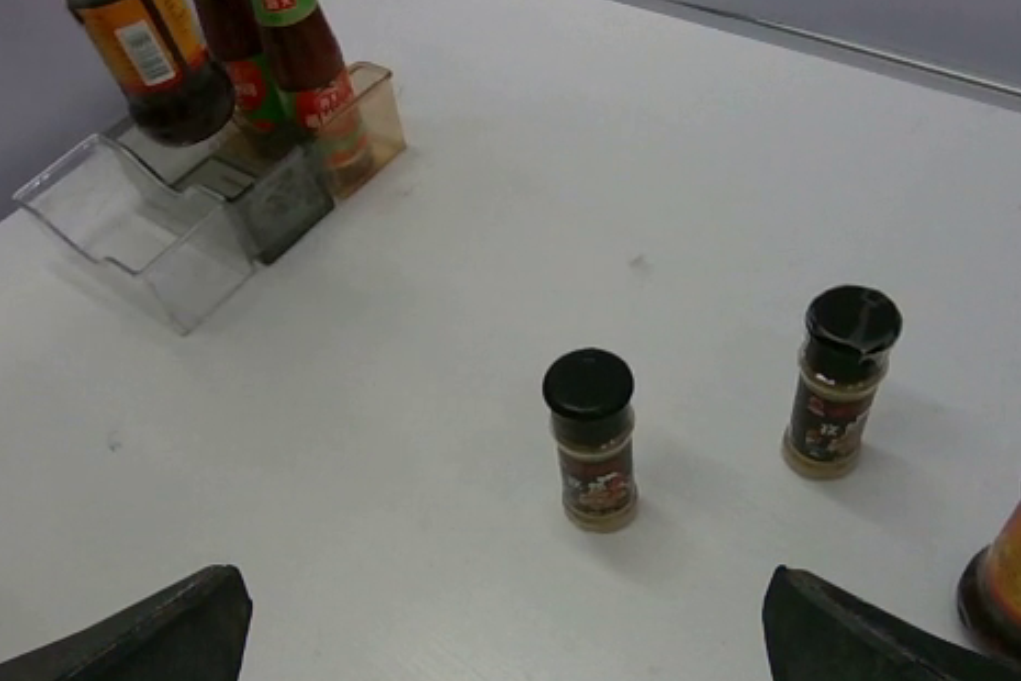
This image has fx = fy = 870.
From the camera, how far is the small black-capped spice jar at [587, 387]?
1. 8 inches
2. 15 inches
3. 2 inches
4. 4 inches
2

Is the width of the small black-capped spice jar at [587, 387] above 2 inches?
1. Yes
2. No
2

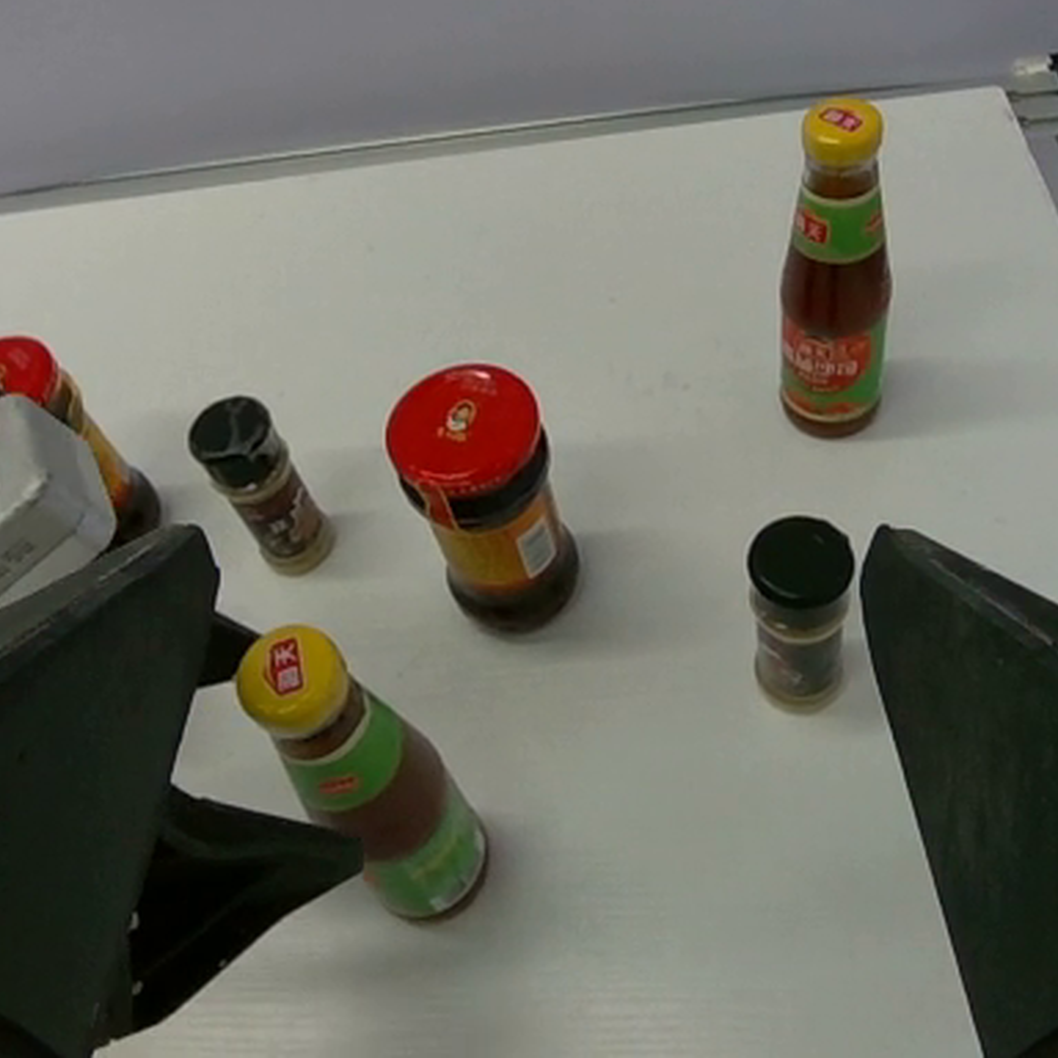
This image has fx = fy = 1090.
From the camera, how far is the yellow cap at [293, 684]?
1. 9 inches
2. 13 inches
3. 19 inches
2

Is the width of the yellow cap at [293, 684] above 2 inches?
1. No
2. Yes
1

